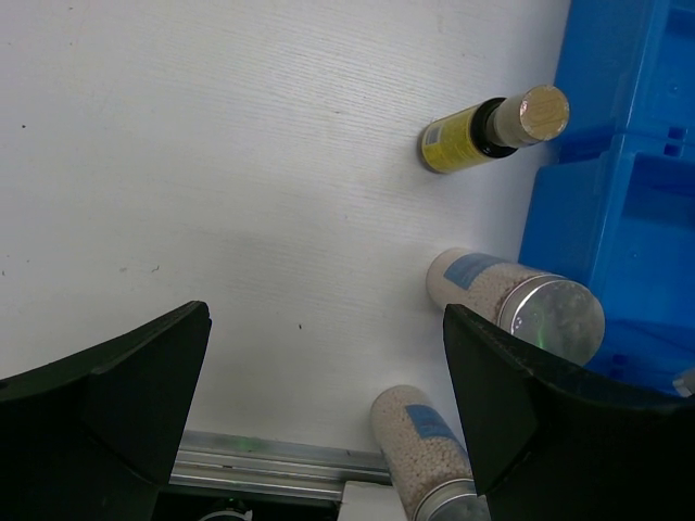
The silver cap located at x=548, y=312 lies roughly fifteen centimetres from the fingertips.
Straight-line range from the fingertips to the blue bin located at x=626, y=71: twenty-seven centimetres.
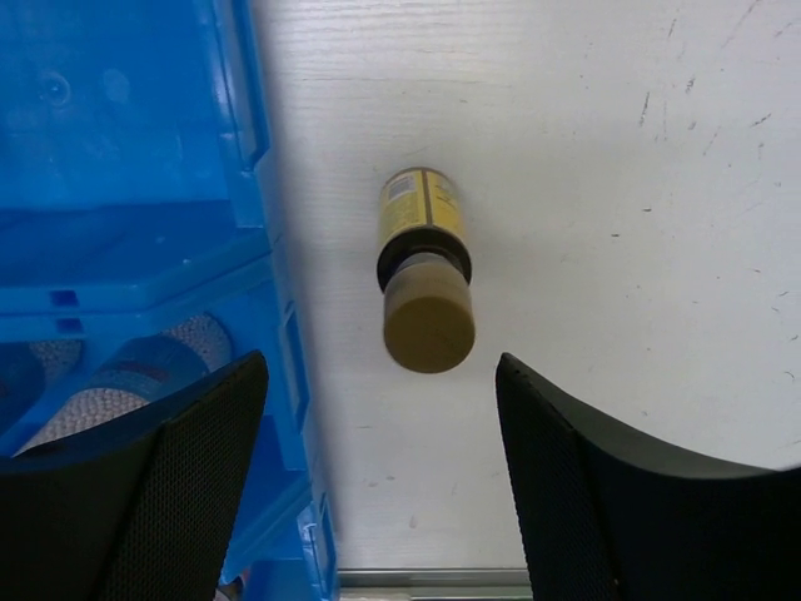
The blue bin located at x=143, y=218 lies roughly nineteen centimetres from the fingertips.
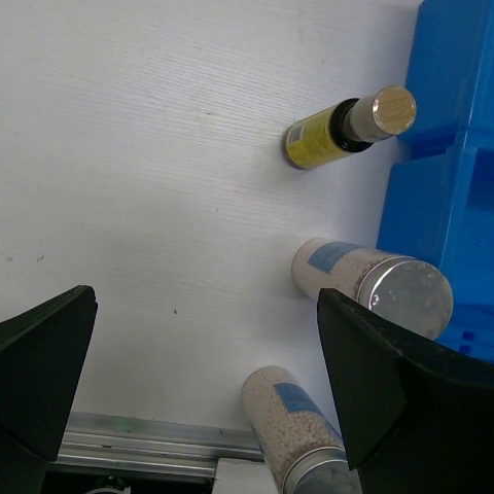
The blue bin located at x=481, y=74 lies roughly twenty-seven centimetres from the fingertips.
